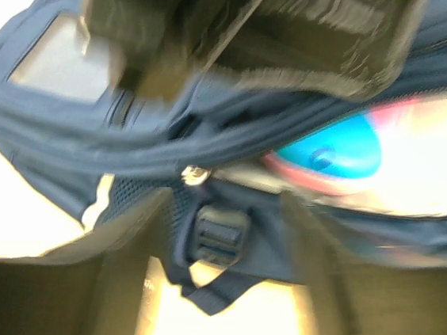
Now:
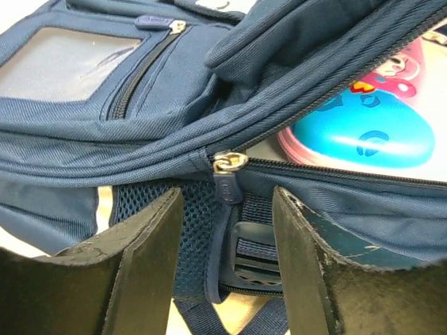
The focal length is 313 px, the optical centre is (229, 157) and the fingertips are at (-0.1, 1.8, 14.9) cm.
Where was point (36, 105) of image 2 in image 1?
[56, 102]
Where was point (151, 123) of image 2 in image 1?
[142, 136]
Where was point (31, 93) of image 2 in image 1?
[52, 85]
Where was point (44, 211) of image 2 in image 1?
[59, 178]
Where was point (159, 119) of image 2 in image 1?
[148, 134]
